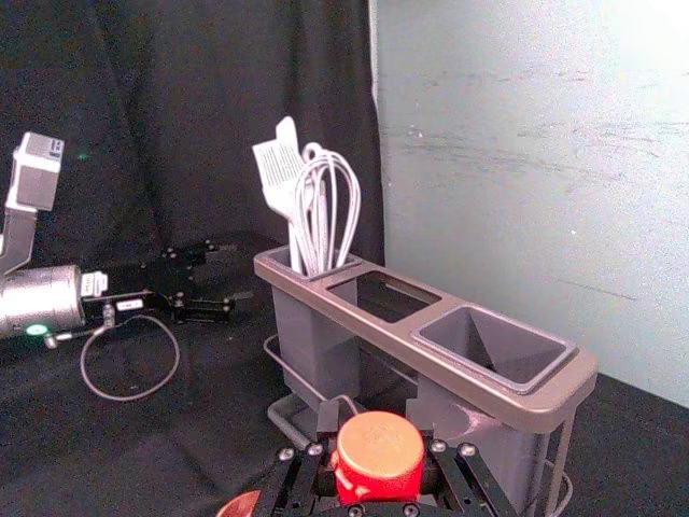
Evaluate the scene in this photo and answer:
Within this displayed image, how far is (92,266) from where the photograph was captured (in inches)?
30.12

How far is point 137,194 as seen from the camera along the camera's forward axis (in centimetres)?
77.3

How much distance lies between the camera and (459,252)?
2.974ft

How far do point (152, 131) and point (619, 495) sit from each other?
82.4 cm

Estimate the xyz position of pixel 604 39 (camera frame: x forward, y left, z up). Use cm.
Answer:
(60.2, -37.4, 31.6)

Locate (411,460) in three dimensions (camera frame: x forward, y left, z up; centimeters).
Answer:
(11.5, -1.9, -5.5)

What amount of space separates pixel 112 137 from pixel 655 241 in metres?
0.885

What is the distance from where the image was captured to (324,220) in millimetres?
331

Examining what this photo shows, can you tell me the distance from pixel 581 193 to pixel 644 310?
0.212 meters

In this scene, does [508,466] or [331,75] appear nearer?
[508,466]

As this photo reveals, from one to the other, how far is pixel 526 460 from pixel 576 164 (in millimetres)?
615

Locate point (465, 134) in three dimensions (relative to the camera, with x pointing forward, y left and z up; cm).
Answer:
(81.1, -23.4, 24.1)

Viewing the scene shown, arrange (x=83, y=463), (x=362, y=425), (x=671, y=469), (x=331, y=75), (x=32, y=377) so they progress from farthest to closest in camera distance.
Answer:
(x=331, y=75) > (x=32, y=377) > (x=83, y=463) > (x=671, y=469) > (x=362, y=425)

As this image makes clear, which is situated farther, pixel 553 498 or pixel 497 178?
pixel 497 178

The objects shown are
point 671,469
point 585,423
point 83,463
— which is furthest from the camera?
point 585,423

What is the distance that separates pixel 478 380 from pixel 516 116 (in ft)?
2.186

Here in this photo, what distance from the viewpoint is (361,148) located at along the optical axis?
0.946 meters

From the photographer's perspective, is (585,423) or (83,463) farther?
(585,423)

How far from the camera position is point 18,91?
63.4 cm

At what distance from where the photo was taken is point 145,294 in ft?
1.292

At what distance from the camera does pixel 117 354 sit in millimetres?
503

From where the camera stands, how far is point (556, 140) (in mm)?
693

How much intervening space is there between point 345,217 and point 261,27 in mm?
437
